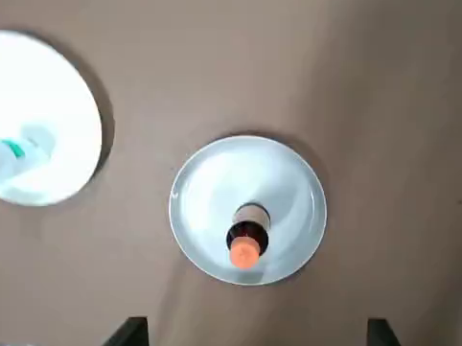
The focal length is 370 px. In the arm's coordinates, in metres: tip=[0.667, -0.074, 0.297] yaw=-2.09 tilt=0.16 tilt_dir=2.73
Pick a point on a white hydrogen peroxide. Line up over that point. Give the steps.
White hydrogen peroxide: at (10, 153)
Going straight down, the gripper lands at: (272, 177)
Error right in the image ≈ -0.266 m
Error up in the image ≈ 0.037 m
Image right, in the arm's axes = (cos(yaw), sin(yaw)) = (cos(-2.09), sin(-2.09)) = (-0.496, -0.868)
Image up, in the arm's axes = (-sin(yaw), cos(yaw)) = (0.868, -0.496)
Move = error right × image right + error up × image up = -0.266 × (-0.496, -0.868) + 0.037 × (0.868, -0.496) = (0.164, 0.213) m
Goal = tip + move = (0.667, -0.074) + (0.164, 0.213) = (0.831, 0.139) m
Length of the move = √(0.164² + 0.213²) = 0.269 m
Lined up before moving (within 0.02 m)? 0.269 ≥ 0.02, so no
